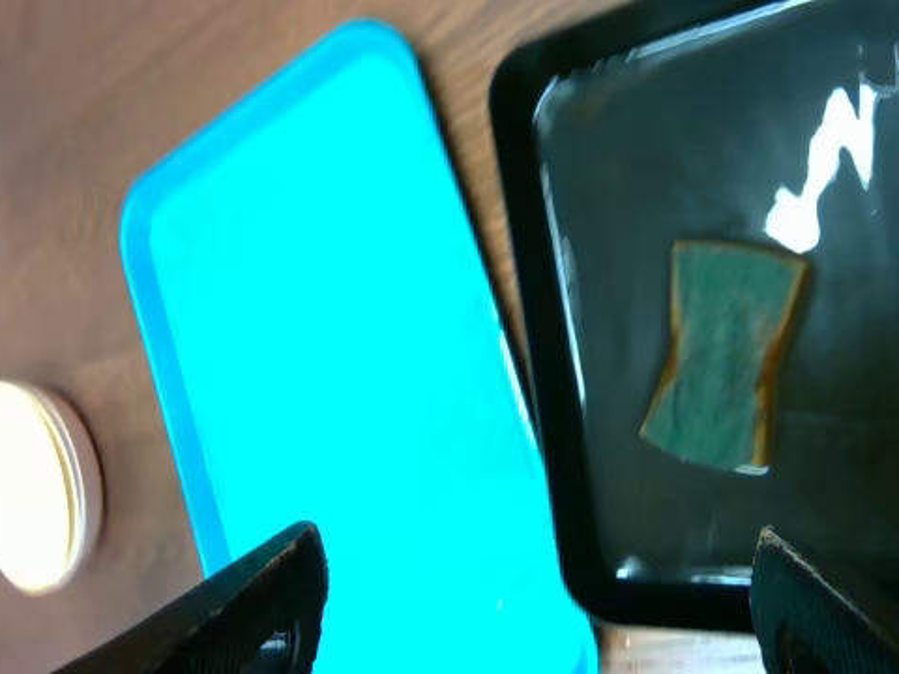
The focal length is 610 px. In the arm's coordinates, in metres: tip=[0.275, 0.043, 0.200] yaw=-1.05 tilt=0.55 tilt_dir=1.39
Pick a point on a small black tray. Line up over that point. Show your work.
Small black tray: at (667, 105)
Where the gripper would land: (721, 386)
Gap right in the picture ≈ -0.032 m
Gap up in the picture ≈ 0.127 m
Picture right, in the arm's axes = (cos(yaw), sin(yaw)) = (cos(-1.05), sin(-1.05)) = (0.498, -0.867)
Picture up, in the arm's axes = (-sin(yaw), cos(yaw)) = (0.867, 0.498)
Move = gap right * picture right + gap up * picture up = -0.032 * (0.498, -0.867) + 0.127 * (0.867, 0.498) = (0.094, 0.091) m
New position = tip + move = (0.275, 0.043) + (0.094, 0.091) = (0.369, 0.134) m
Distance to move = sqrt(0.094^2 + 0.091^2) = 0.131 m
Lined up before the move (within 0.02 m)? 0.131 >= 0.02, so no
